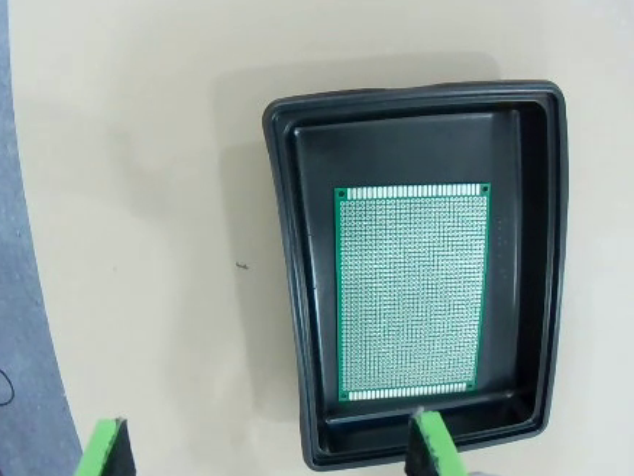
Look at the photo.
Using depth, how far is the flat green-grey BCB near column 411, row 292 from the spot at column 278, row 180 (centimetres)? Answer: around 9.8 cm
Using depth, how far is the spot at column 12, row 38 from the spot at column 86, row 426 (centimetres)? Answer: around 22.7 cm
Using depth, how far is the spot at column 28, row 381 from the spot at column 355, row 300 (centimetres)? Answer: around 126.4 cm
Using depth, how far is the spot at column 382, row 125 from the spot at column 439, row 97 (centimetres)? Answer: around 3.7 cm
